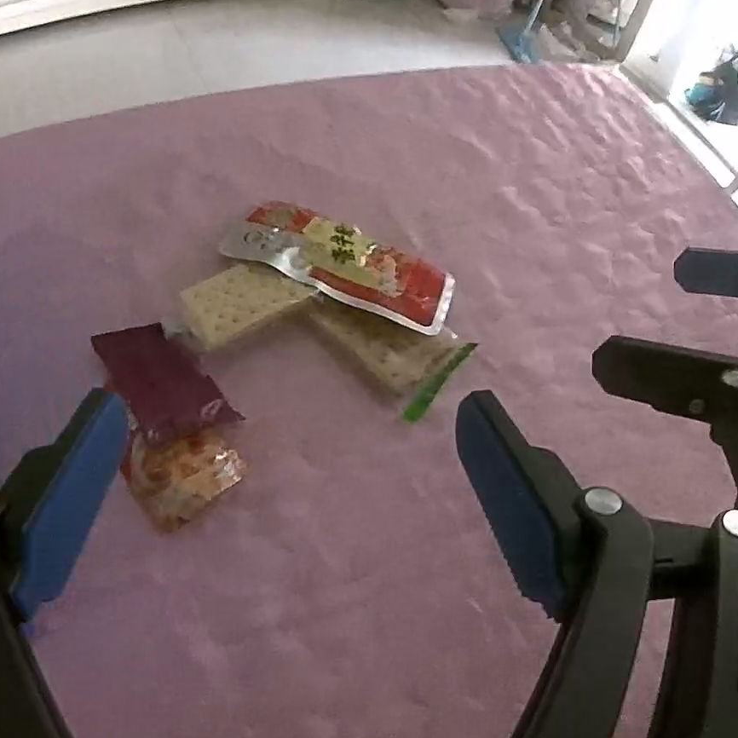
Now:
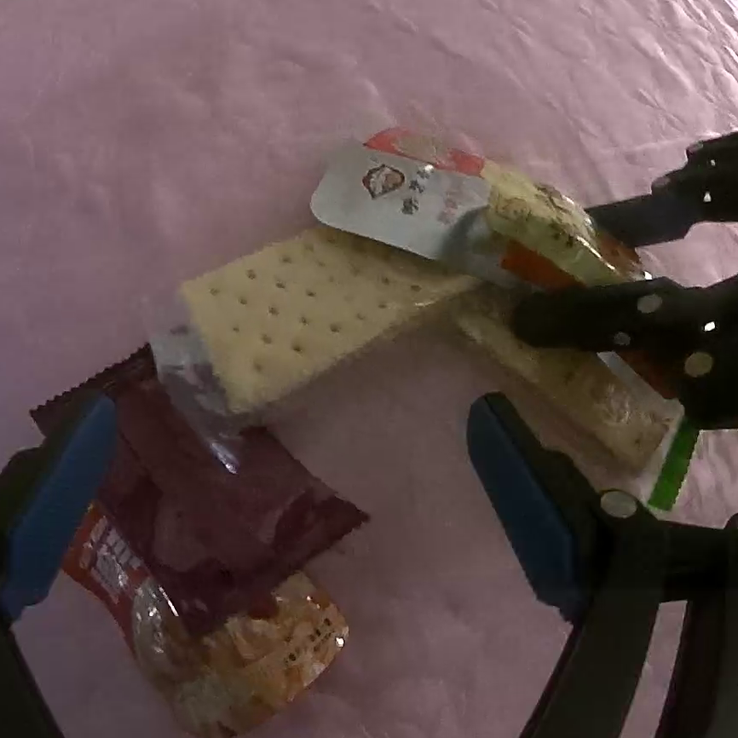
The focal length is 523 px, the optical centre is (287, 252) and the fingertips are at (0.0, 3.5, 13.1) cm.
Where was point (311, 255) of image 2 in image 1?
[242, 277]
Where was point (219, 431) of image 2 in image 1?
[198, 359]
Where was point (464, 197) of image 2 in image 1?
[291, 243]
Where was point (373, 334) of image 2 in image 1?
[269, 315]
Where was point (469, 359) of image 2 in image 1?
[313, 334]
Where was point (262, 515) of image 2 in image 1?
[202, 401]
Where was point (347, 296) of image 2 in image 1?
[258, 296]
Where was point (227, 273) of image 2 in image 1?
[202, 287]
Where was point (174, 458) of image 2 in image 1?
[167, 372]
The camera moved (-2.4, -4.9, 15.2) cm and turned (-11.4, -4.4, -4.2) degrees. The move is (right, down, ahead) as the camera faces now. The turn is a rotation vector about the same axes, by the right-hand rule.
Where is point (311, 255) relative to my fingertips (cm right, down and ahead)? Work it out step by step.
Same point in image 1: (242, 277)
Lens distortion: small
Without the rotation = (242, 277) rotated by (11.4, 4.4, 4.2) degrees = (284, 171)
Parallax in y = 171 - 255 = -84 px
Pixels from centre = 171 - 252 = -81 px
Depth = (focal length * move down - pixels from centre * move ahead) / parallax = (523 * (-4.9) - (-81) * 15.2) / (-84) = (-2562.7 - (-1231.2)) / (-84) = -1331.5 / (-84) = 15.9 cm
Right of the camera = (x - centre x) * depth / focal length = (311 - 287) * 15.9 / 523 = 0.7 cm
Down from the camera = (y - centre y) * depth / focal length = (255 - 252) * 15.9 / 523 = 0.1 cm
From the fingertips = (right, down, depth) - fingertips = (0.7, 0.1, 15.9) - (0.0, 3.5, 13.1) = (0.7, -3.4, 2.8) cm
If I closed now, would that point be between the fingertips? no
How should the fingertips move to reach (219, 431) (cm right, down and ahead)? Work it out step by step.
Same point in image 1: (198, 359)
Lens distortion: small
Without the rotation = (198, 359) rotated by (11.4, 4.4, 4.2) degrees = (237, 248)
Parallax in y = 248 - 431 = -183 px
Pixels from centre = 248 - 252 = -4 px
Depth = (focal length * move down - pixels from centre * move ahead) / parallax = (523 * (-4.9) - (-4) * 15.2) / (-183) = (-2562.7 - (-60.8)) / (-183) = -2501.9 / (-183) = 13.7 cm
Right of the camera: about -1.9 cm
Down from the camera: about 4.9 cm
From the fingertips = (right, down, depth) - fingertips = (-1.9, 4.9, 13.7) - (0.0, 3.5, 13.1) = (-1.9, 1.4, 0.6) cm
If I closed now, would that point be between the fingertips? maybe
